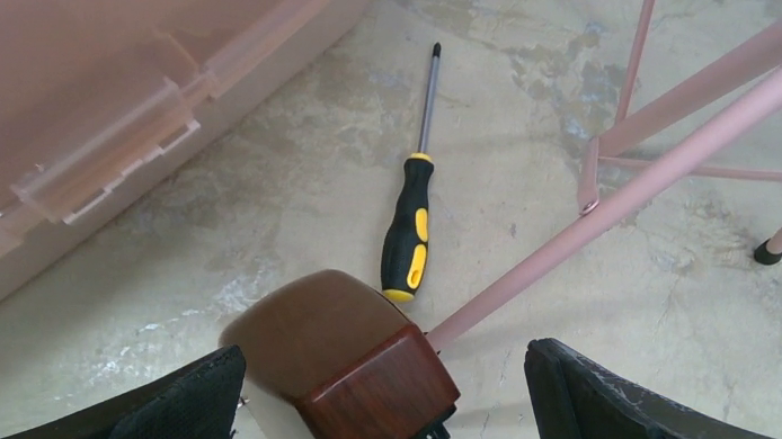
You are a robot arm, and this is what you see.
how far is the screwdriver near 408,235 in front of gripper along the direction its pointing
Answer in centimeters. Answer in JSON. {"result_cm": 14.4}
